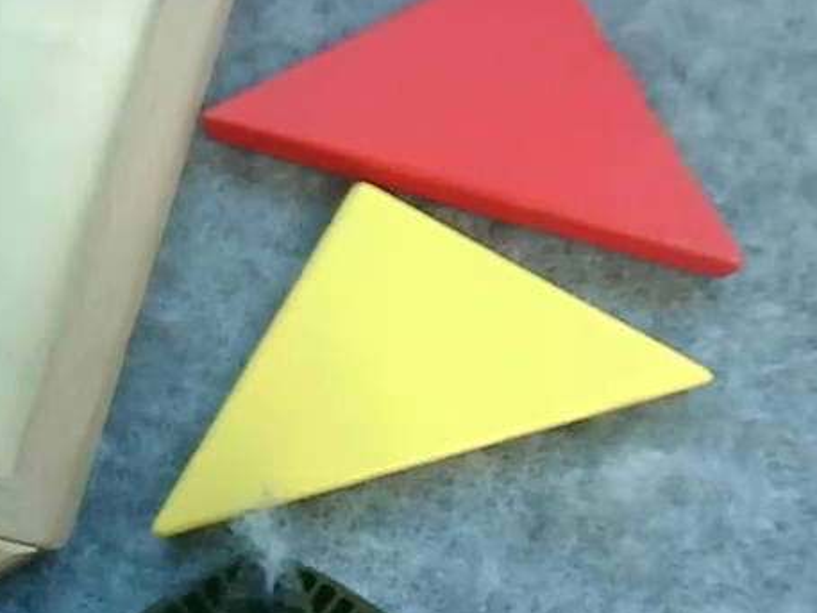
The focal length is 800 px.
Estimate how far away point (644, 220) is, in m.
0.136
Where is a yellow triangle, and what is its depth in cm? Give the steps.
Pixel: (415, 351)
Edges: (356, 185), (434, 461)
Span in the image = √((434 − 356)² + (461 − 185)²) = 287 px
True span ≈ 4.8 cm
Depth = focal length × true span / span in the image = 800 × 4.8 / 287 = 13.4 cm
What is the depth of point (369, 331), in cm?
13.3
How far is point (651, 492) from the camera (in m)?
0.139
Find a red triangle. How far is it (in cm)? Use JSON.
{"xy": [494, 106], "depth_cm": 13.8}
